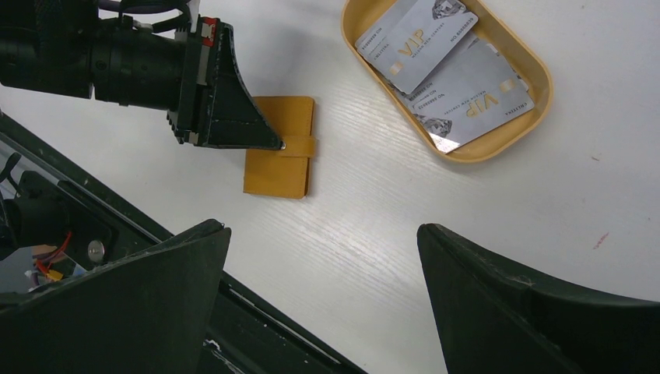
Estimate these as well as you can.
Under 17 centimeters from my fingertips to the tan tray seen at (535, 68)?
No
